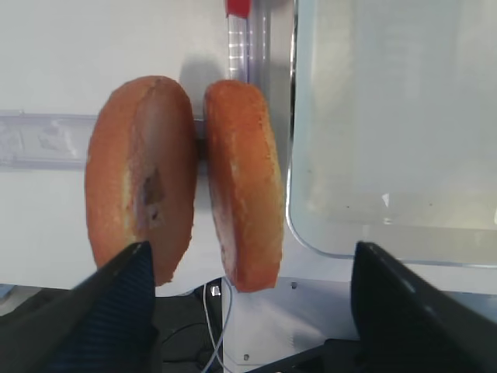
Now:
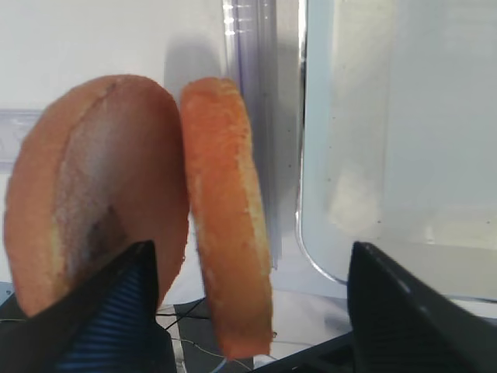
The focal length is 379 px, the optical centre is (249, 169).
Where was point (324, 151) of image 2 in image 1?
[305, 148]
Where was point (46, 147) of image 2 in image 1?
[120, 115]
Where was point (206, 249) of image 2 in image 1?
[240, 183]
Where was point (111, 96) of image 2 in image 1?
[157, 88]
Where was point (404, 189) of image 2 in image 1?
[366, 178]
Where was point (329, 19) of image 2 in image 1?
[309, 45]
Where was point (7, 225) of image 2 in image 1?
[89, 171]
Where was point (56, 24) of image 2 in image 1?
[89, 43]
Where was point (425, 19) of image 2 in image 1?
[377, 47]
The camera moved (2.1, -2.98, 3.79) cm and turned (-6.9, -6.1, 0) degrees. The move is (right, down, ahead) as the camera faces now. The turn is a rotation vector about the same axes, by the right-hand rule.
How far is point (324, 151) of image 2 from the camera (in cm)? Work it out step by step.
Same point in image 1: (305, 148)
Lens distortion: small
Corrected for the turn = (305, 148) rotated by (6.9, 6.1, 0) degrees = (348, 101)
Disparity in y = 101 - 151 = -50 px
Pixels from centre = 101 - 169 = -68 px
Depth = (focal length · move down - pixels from centre · move ahead) / disparity = (379 · (-2.98) - (-68) · 3.79) / (-50) = (-1129.42 - (-257.72)) / (-50) = -871.7 / (-50) = 17.4 cm
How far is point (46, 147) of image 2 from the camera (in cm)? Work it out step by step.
Same point in image 1: (120, 115)
Lens distortion: small
Corrected for the turn = (120, 115) rotated by (6.9, 6.1, 0) degrees = (161, 70)
Disparity in x = 161 - 46 = 115 px
Pixels from centre = 161 - 249 = -88 px
Depth = (focal length · move right - pixels from centre · move ahead) / disparity = (379 · 2.1 - (-88) · 3.79) / 115 = (795.9 - (-333.52)) / 115 = 1129.42 / 115 = 9.8 cm
